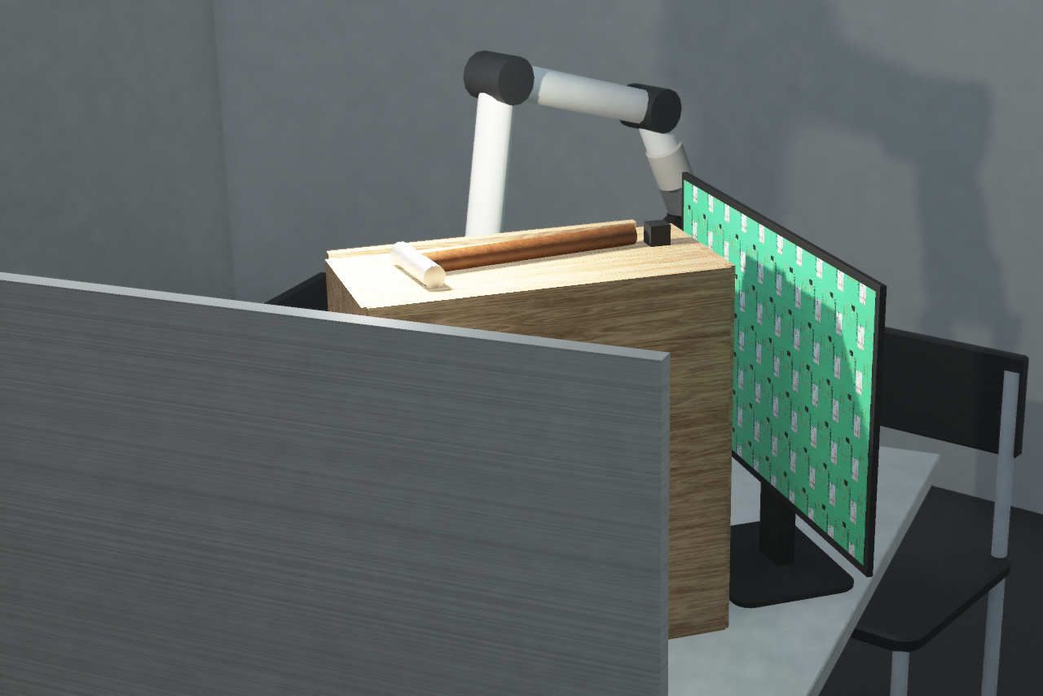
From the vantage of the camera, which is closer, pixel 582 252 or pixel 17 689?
pixel 17 689

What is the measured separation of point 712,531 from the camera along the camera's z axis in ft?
7.049

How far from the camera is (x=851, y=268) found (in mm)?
2017

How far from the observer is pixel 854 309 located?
6.618ft

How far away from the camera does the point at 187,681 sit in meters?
1.691

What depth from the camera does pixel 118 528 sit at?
1.666m

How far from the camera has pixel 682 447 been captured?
2100 mm

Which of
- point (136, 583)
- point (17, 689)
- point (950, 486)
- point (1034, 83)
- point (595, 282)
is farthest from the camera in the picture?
point (950, 486)

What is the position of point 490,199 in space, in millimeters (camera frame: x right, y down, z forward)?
(-43, -211, 2541)

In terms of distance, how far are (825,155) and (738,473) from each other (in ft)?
7.197

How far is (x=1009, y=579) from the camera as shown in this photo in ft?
13.842

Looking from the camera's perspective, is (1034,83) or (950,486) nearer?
(1034,83)

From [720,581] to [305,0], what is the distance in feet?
12.928

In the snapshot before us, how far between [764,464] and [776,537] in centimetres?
9.9

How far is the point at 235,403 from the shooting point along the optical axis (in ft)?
5.134

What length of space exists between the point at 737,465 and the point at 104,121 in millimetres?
3618

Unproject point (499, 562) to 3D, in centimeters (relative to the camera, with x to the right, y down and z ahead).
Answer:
(-1.8, 18.1, 150.4)
